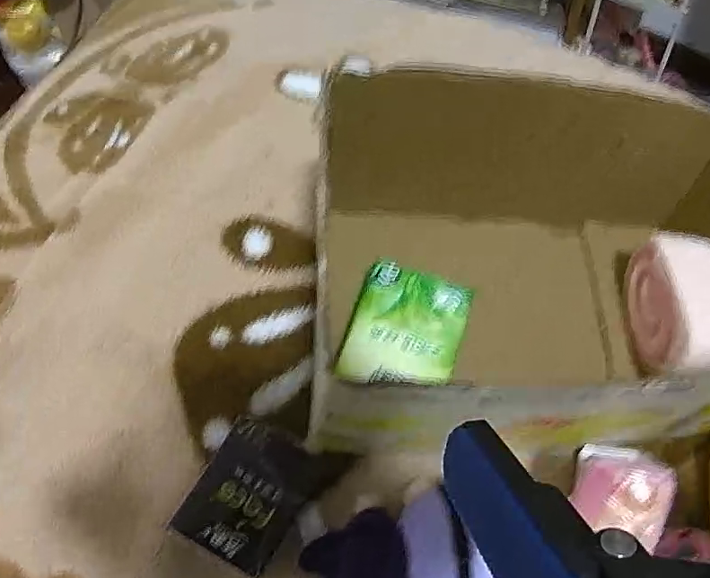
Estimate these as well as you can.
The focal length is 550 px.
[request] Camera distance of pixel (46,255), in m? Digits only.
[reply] 0.294
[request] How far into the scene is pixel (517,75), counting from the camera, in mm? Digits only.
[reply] 238
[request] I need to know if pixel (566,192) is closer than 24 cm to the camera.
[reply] Nope.
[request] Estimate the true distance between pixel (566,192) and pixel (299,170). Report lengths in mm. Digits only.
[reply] 167
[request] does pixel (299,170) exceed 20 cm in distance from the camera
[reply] Yep.
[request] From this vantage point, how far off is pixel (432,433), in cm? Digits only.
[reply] 22.2
